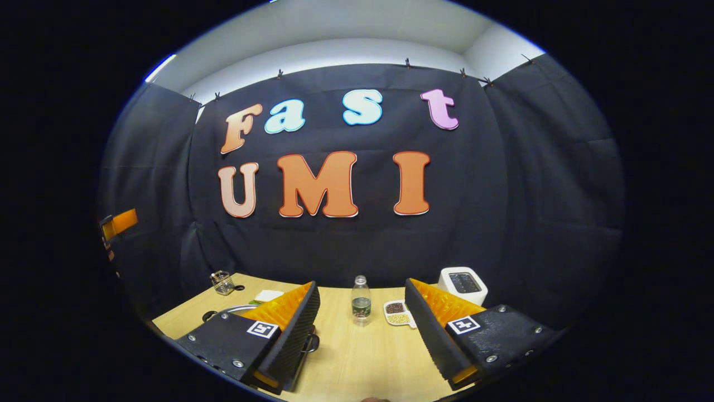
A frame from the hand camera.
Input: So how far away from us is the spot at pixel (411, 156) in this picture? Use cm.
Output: Close to 72.5 cm.
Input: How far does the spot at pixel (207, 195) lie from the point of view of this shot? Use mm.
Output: 778 mm from the camera.
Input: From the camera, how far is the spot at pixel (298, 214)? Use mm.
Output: Maybe 744 mm.
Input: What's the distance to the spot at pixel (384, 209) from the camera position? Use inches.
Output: Roughly 29.2 in from the viewpoint.
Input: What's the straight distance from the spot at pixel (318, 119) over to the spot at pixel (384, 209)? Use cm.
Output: Roughly 55.9 cm.
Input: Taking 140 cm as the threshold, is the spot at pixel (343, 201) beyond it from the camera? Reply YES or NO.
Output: NO
